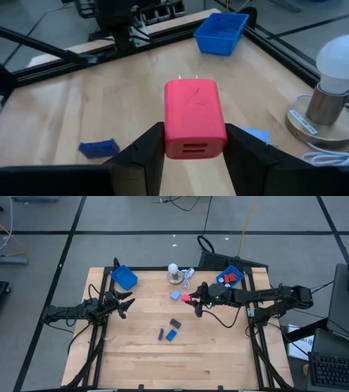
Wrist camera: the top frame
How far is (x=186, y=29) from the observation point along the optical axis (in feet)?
1.959

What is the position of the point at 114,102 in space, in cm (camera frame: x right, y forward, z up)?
(-14.6, 41.9, -1.0)

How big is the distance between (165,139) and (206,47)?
1.443 ft

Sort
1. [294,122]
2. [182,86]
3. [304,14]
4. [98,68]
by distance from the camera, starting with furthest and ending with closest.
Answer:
[304,14]
[98,68]
[294,122]
[182,86]

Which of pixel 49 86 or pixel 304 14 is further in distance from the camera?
pixel 304 14

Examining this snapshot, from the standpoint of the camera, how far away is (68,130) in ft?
1.252

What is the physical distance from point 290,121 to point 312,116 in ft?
0.101

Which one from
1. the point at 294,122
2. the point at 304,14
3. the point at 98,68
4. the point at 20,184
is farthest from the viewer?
the point at 304,14

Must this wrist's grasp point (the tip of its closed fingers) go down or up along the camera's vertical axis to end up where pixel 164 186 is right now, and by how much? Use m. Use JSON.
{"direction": "down", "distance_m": 0.117}

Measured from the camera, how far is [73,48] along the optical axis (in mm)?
648

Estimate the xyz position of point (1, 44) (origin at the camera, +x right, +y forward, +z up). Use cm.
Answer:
(-264.8, 267.2, 83.7)

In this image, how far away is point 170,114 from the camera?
9.0 centimetres

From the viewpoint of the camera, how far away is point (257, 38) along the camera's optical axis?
48.6 cm

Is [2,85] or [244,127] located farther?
[2,85]

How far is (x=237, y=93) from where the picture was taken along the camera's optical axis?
1.247ft

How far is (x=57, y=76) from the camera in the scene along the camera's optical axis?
538 mm

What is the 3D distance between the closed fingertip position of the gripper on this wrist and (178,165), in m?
0.203

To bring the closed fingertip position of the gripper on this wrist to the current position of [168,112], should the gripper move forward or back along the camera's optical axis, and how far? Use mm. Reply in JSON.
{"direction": "back", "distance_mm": 18}

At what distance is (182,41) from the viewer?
1.849 ft

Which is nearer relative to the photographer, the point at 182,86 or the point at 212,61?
the point at 182,86

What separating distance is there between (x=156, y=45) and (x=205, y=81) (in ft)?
1.623

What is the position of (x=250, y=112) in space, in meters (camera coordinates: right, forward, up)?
(0.145, 0.339, -0.027)

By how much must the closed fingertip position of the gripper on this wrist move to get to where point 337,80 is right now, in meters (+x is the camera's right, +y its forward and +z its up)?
(0.195, 0.112, 0.042)

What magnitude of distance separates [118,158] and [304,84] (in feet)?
1.394

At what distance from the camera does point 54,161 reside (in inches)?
13.07

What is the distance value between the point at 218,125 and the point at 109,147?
0.262 m

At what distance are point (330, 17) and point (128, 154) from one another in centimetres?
295.4
